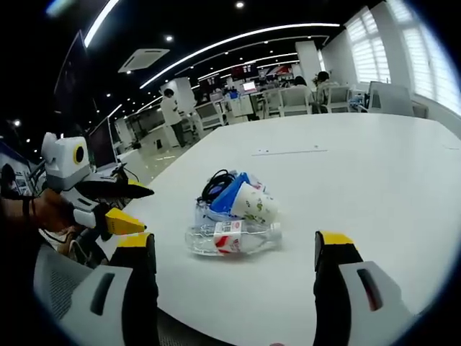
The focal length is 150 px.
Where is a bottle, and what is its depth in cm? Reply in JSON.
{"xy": [240, 236], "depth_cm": 23.4}
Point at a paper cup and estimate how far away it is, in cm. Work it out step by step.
Position in the image: (253, 205)
Opposite edges: (235, 197), (277, 213)
Span in the image = √((277 - 235)² + (213 - 197)²) = 45 px
True span ≈ 8.4 cm
Distance = focal length · true span / span in the image = 150 · 8.4 / 45 = 28.0 cm
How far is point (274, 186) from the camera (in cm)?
39.3
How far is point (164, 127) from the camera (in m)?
3.977
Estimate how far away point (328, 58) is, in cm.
346.1
